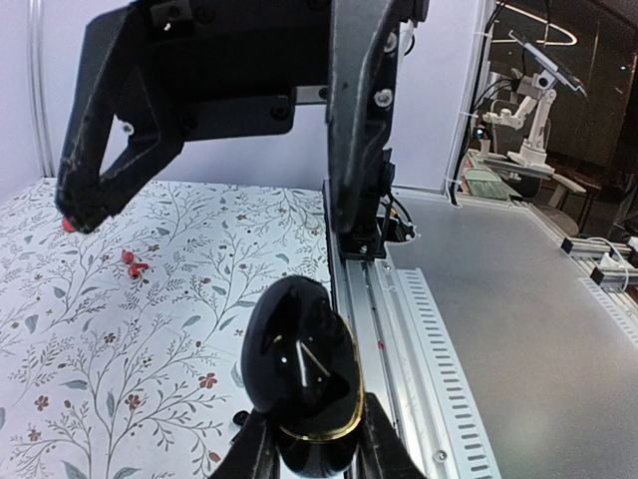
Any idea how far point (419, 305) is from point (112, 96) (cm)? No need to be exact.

40 cm.

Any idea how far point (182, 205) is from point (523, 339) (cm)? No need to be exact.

58 cm.

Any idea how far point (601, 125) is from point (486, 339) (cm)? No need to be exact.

486 cm.

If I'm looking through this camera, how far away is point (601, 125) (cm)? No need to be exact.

324 cm.

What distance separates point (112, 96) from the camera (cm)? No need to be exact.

8 cm.

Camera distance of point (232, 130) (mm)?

138 mm.

